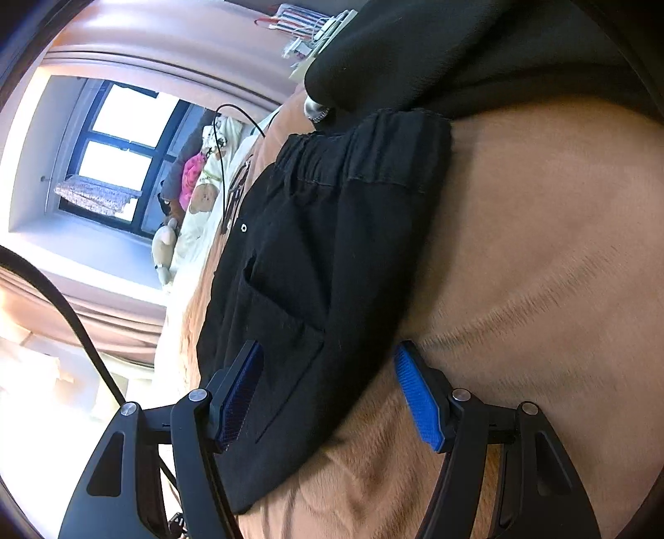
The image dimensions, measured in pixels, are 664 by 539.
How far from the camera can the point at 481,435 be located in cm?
5.3

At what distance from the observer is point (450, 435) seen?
5.7 cm

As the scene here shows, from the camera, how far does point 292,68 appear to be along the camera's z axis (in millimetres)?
1148

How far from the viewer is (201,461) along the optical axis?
0.045m

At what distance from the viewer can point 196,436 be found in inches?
2.08

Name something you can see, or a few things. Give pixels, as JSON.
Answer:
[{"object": "elastic waistband", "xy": [374, 149]}, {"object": "blanket", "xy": [540, 257]}, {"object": "pants", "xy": [316, 249]}, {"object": "cable", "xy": [62, 307]}]

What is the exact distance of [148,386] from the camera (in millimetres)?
1143

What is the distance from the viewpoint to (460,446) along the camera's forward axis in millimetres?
51
